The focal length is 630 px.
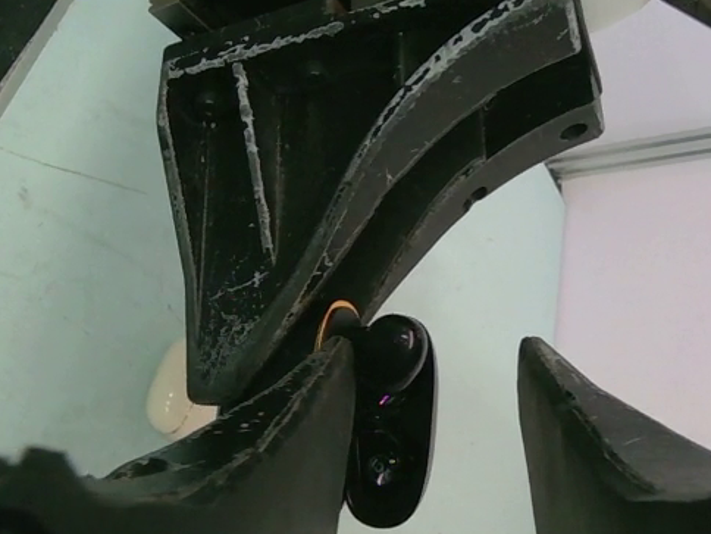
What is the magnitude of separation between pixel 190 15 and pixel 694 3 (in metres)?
0.120

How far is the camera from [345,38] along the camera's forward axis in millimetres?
142

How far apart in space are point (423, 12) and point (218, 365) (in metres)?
0.091

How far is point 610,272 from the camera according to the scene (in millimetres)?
864

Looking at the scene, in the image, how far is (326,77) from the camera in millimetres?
152

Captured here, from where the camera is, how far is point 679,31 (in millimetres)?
729

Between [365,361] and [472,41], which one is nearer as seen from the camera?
[472,41]

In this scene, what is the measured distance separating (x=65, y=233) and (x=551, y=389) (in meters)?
0.266

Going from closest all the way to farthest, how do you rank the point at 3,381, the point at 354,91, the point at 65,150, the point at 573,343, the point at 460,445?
the point at 354,91, the point at 3,381, the point at 65,150, the point at 460,445, the point at 573,343

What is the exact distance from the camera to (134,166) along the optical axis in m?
0.341

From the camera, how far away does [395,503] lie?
0.505 ft

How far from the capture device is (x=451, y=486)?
0.583 metres

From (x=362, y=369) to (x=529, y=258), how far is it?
0.679 metres

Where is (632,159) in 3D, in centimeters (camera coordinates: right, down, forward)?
(42.2, -16.4, 92.2)

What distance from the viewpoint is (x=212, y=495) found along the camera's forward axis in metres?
0.064

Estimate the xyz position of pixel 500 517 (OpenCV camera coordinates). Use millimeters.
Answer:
(157, 271, 667)

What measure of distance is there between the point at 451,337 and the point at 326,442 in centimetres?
50.3

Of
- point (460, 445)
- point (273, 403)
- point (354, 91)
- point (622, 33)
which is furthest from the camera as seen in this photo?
point (622, 33)

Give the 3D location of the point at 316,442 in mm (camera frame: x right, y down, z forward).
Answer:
(-6, 30, 110)

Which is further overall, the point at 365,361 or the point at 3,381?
the point at 3,381

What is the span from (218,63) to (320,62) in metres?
0.024

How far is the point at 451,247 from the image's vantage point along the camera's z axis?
2.053 feet

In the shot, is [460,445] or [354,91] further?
[460,445]
